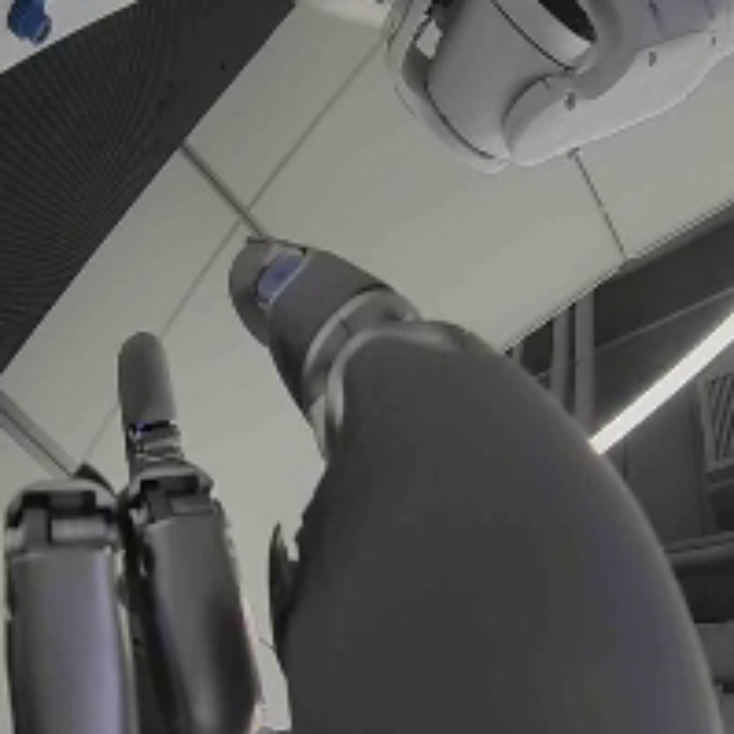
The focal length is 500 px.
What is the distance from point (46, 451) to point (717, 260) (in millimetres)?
3567

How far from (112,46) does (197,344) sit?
3.150ft

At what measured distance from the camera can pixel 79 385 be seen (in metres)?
1.233

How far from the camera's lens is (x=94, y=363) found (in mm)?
1233

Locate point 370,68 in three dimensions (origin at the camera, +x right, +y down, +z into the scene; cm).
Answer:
(2.8, -66.2, 132.1)

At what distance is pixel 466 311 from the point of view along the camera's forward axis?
148.8 cm

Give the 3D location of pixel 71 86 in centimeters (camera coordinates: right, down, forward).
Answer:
(-24.1, -20.2, 35.9)

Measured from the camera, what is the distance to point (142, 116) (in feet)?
2.042

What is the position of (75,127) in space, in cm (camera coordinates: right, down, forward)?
(-27.9, -20.1, 42.6)

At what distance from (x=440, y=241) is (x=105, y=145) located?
1043mm

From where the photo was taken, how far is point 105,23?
340 mm

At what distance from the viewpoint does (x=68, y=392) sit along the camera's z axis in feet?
4.028

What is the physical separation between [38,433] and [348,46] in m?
1.221

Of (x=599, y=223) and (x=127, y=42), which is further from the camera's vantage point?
(x=599, y=223)

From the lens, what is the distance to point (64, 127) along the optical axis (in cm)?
40.2

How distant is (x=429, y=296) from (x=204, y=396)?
678mm

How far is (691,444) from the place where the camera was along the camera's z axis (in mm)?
2549

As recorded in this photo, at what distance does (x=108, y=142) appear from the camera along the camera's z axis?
1.824 feet

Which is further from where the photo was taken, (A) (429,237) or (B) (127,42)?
(A) (429,237)

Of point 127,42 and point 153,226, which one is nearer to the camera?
point 127,42

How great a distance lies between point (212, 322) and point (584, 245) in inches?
44.06
